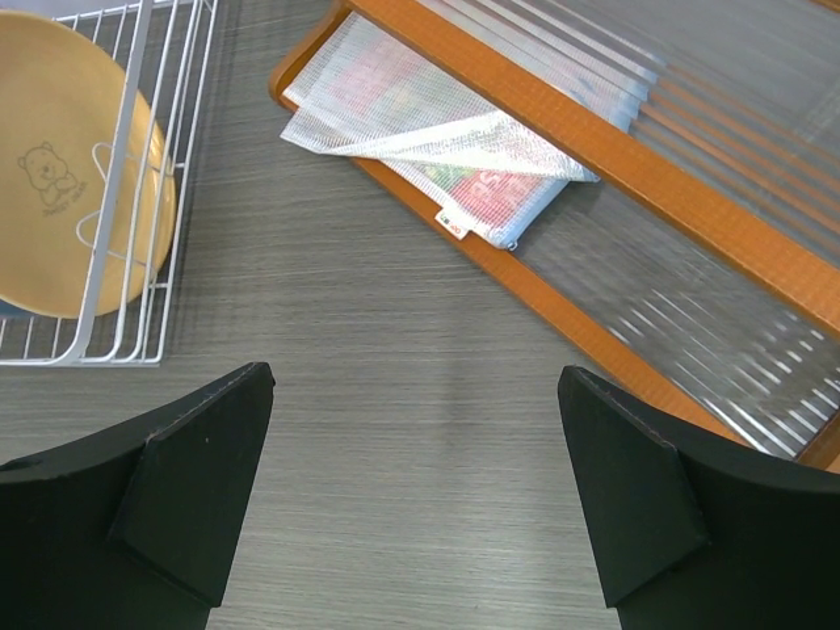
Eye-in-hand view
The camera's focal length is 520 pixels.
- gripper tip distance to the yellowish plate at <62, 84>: 37.8 centimeters.
